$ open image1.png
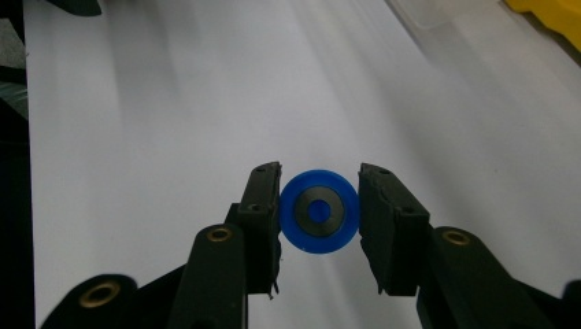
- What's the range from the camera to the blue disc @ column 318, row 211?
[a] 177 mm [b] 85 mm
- b
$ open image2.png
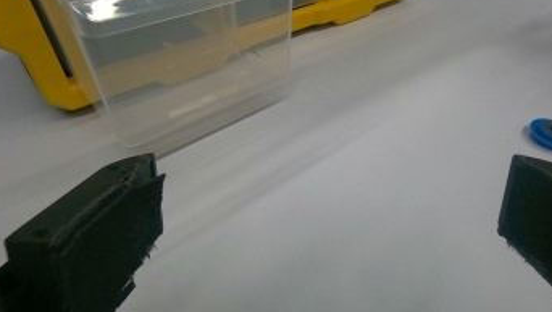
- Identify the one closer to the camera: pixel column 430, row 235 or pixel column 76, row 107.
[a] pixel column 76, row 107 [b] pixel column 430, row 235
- b
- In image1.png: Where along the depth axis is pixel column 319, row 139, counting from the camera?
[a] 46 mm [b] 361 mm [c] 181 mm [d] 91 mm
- c
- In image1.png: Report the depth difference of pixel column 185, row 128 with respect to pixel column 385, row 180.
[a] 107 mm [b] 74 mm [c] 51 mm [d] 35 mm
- a
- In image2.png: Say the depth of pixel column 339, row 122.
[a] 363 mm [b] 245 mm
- b
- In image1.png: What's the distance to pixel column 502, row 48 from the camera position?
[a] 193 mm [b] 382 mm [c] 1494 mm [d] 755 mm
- a
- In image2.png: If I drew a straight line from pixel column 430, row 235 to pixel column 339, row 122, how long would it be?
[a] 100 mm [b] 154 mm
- a
